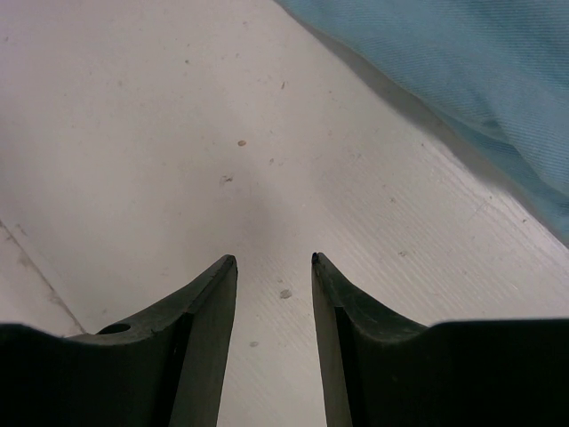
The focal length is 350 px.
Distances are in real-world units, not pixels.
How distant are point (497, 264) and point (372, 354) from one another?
202mm

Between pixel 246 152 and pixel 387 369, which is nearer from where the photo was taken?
pixel 387 369

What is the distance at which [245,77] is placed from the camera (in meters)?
0.23

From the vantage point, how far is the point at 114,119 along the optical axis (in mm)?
262

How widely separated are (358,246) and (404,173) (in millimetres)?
54

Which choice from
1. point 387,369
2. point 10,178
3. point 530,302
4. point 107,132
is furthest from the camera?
point 10,178

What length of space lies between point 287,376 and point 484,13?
0.846 ft

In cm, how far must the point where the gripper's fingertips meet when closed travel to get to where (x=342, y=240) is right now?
9.1

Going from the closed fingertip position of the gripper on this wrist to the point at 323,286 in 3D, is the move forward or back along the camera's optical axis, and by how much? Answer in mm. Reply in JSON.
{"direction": "back", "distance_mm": 44}

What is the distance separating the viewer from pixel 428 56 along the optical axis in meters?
0.20

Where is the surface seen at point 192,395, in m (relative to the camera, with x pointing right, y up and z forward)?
(-0.021, -0.041, 0.079)

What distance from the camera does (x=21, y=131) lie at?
0.935 ft

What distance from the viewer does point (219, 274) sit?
0.381 feet

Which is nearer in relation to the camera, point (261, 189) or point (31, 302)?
point (261, 189)

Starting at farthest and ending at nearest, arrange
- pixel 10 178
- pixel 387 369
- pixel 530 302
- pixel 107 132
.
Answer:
pixel 10 178, pixel 107 132, pixel 530 302, pixel 387 369

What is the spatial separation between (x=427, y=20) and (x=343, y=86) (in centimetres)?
5.9

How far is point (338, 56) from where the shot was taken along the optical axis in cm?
21.7

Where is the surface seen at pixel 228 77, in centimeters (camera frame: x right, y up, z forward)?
(-3.9, 9.3, 23.7)

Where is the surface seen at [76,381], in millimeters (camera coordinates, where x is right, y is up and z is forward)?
(-26, -20, 42)

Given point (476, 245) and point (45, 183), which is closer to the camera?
point (476, 245)

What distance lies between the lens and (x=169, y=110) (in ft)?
0.82

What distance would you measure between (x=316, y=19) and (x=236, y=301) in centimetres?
19.4

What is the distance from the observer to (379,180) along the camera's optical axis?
220 millimetres

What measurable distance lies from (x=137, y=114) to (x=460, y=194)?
227 mm

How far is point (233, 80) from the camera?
0.24m

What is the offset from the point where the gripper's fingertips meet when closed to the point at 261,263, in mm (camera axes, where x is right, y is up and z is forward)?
(-12, -14, 96)

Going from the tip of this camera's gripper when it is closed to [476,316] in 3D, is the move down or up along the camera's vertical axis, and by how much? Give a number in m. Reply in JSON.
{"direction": "down", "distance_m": 0.042}
